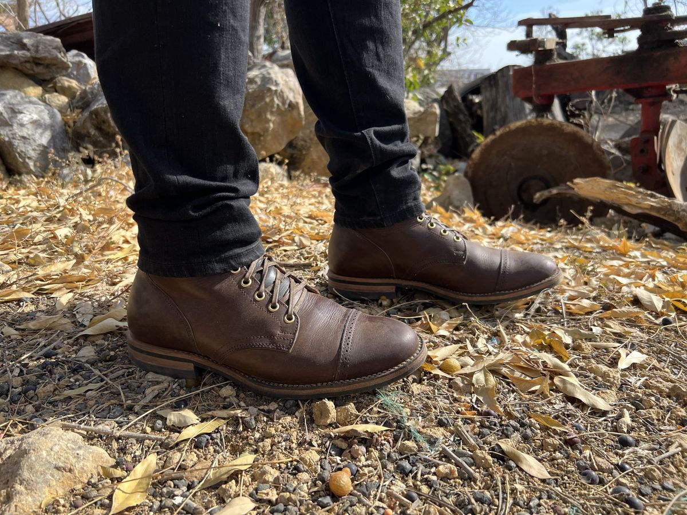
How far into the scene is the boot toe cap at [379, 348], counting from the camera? Somewhere near 676 mm.
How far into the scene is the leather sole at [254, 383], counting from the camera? Somewhere near 679 mm.
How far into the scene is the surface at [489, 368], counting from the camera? Somewhere near 733 mm.
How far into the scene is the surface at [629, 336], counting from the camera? Somewhere near 798 mm.
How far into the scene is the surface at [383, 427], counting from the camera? Somewhere near 655 mm.
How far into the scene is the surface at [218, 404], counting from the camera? Somewhere near 680 mm.
